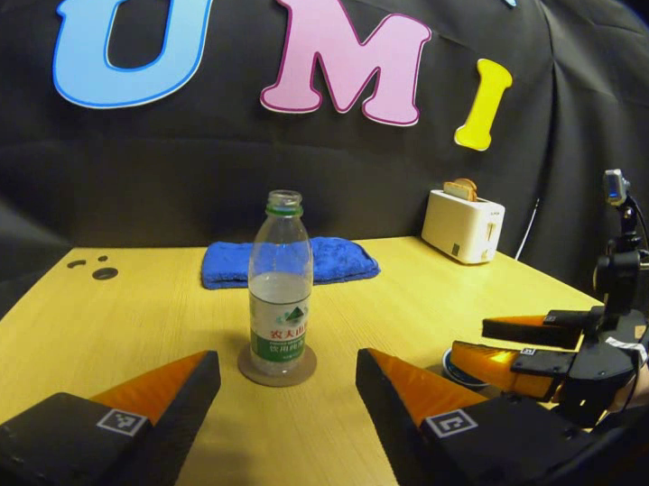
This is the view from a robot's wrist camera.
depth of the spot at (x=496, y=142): 0.713 m
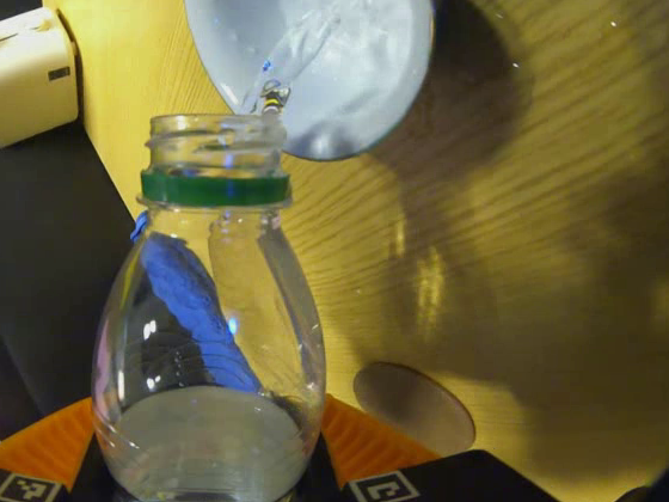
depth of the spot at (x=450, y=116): 0.114 m
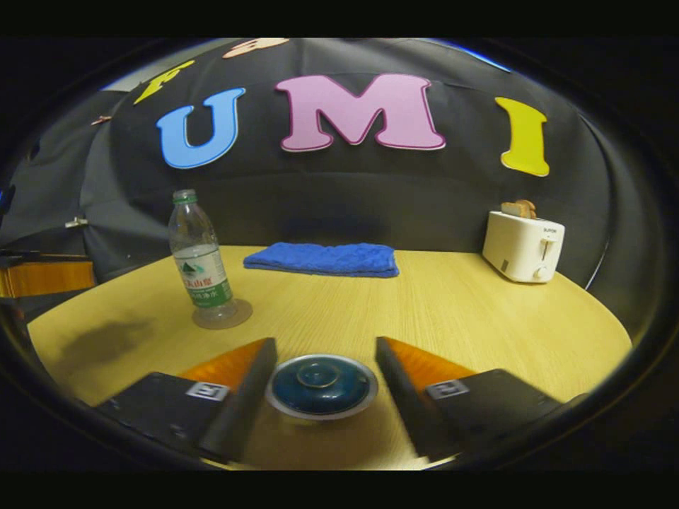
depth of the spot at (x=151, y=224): 0.617 m
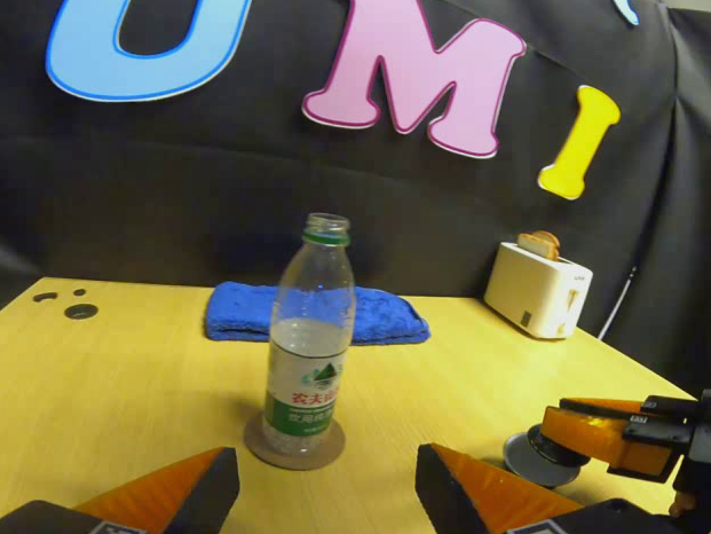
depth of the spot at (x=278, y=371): 0.272 m
